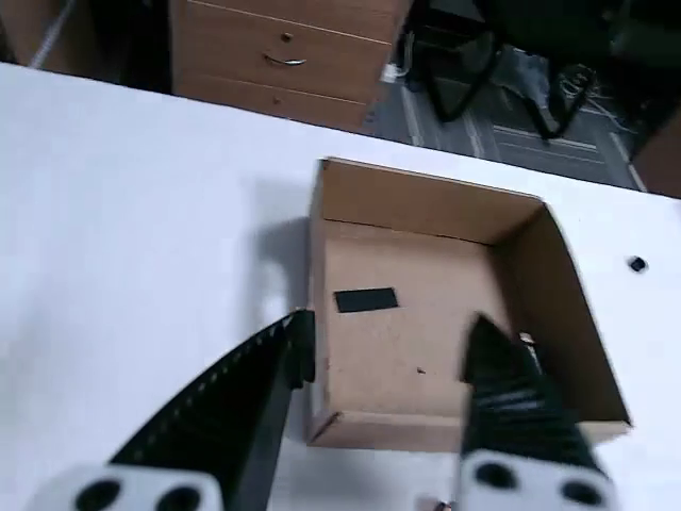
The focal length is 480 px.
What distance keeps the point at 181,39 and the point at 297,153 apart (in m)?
0.965

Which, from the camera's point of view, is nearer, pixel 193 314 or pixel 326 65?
pixel 193 314

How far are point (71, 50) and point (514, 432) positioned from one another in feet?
5.468

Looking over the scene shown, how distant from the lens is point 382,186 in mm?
372

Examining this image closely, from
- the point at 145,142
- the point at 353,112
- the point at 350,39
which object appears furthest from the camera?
the point at 353,112

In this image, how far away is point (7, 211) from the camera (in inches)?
13.16

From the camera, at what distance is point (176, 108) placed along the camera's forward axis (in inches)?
17.20

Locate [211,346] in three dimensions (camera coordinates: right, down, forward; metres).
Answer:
(-0.085, 0.061, 0.318)

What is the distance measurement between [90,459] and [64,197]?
189 mm

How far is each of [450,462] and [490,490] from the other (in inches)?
10.45

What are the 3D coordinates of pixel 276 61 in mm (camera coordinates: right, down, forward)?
(-171, -514, 1282)

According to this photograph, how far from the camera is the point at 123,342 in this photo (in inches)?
12.00

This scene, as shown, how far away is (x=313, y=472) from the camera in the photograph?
11.39 inches

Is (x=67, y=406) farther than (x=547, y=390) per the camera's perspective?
Yes

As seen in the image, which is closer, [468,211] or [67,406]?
[67,406]

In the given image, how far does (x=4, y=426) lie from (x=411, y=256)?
0.978 ft

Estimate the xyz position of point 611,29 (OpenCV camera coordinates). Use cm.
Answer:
(103.9, -86.4, 184.4)

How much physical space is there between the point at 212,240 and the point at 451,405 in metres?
0.212

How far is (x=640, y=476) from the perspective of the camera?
344 mm

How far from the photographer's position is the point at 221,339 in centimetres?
32.3

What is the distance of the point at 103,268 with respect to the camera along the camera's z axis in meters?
0.329

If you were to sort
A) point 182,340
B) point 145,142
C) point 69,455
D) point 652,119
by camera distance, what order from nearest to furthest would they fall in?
point 69,455 < point 182,340 < point 145,142 < point 652,119

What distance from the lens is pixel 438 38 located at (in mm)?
2283
